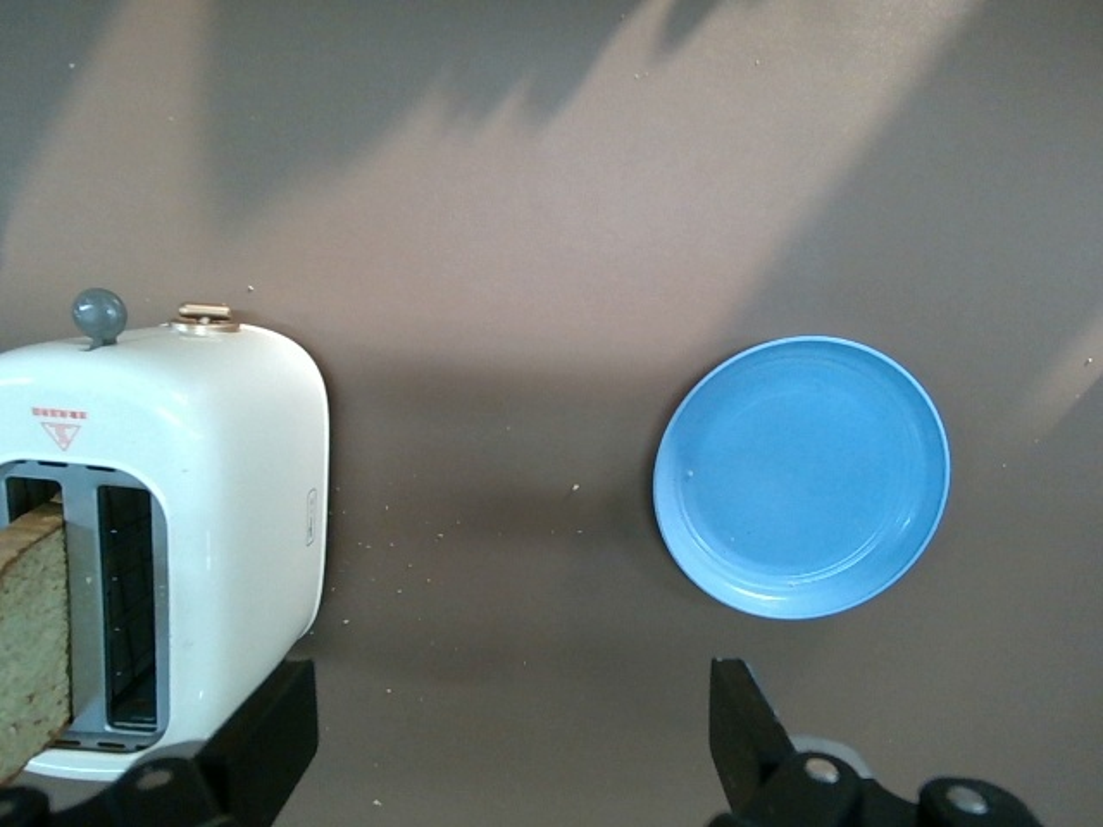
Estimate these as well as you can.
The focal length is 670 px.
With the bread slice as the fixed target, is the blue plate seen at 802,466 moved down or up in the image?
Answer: Down.
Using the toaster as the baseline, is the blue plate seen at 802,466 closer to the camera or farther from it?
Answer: Farther.
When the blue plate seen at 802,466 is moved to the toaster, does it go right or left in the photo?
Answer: Left.
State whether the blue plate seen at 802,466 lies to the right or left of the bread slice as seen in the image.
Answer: Right.
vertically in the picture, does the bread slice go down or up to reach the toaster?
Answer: Up.
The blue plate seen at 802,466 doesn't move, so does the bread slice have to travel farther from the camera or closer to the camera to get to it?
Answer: Farther.
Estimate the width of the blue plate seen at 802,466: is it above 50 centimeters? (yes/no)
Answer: No.
